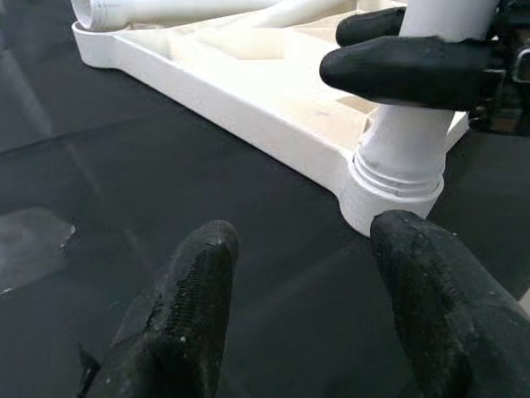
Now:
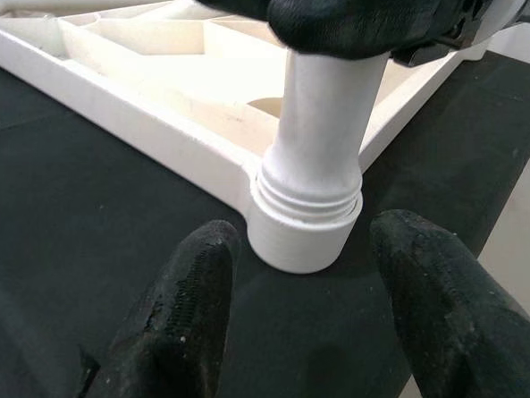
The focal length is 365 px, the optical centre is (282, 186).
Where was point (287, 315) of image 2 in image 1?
[372, 281]
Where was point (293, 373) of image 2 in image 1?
[380, 327]
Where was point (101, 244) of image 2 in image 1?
[214, 213]
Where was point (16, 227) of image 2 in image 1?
[148, 195]
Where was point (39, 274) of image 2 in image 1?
[170, 232]
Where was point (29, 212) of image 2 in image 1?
[157, 185]
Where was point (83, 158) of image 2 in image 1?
[193, 145]
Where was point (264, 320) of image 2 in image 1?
[353, 284]
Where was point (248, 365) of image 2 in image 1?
[341, 317]
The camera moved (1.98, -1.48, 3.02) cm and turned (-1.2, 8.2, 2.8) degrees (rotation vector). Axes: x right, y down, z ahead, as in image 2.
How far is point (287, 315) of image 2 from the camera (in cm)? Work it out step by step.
In image 1: (372, 281)
Lens distortion: small
Corrected for the turn = (372, 281) rotated by (1.2, -8.2, -2.8) degrees = (322, 267)
Disparity in y = 267 - 315 = -48 px
Pixels from centre = 267 - 186 = 81 px
Depth = (focal length * move down - pixels from centre * move ahead) / disparity = (365 * (-1.48) - 81 * 3.02) / (-48) = (-540.2 - 244.62) / (-48) = -784.82 / (-48) = 16.4 cm
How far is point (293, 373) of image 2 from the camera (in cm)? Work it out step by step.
In image 1: (380, 327)
Lens distortion: small
Corrected for the turn = (380, 327) rotated by (1.2, -8.2, -2.8) degrees = (331, 311)
Disparity in y = 311 - 373 = -62 px
Pixels from centre = 311 - 186 = 125 px
Depth = (focal length * move down - pixels from centre * move ahead) / disparity = (365 * (-1.48) - 125 * 3.02) / (-62) = (-540.2 - 377.5) / (-62) = -917.7 / (-62) = 14.8 cm
